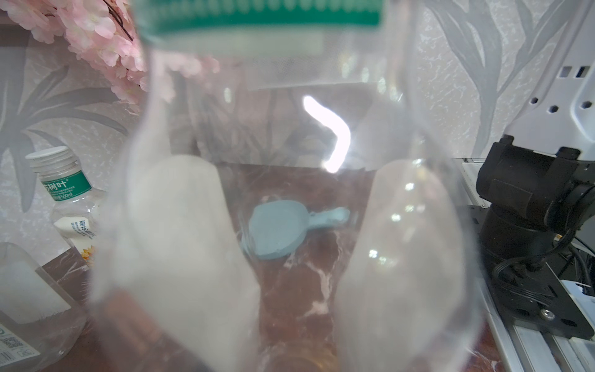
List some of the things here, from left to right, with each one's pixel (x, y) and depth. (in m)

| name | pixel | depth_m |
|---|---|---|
| pink artificial flower | [80, 40] | 0.277 |
| pink artificial flower | [92, 55] | 0.299 |
| pink artificial flower | [110, 49] | 0.292 |
| pink artificial flower | [121, 72] | 0.337 |
| pink artificial flower | [125, 90] | 0.365 |
| pink artificial flower | [134, 61] | 0.314 |
| pink artificial flower | [140, 78] | 0.333 |

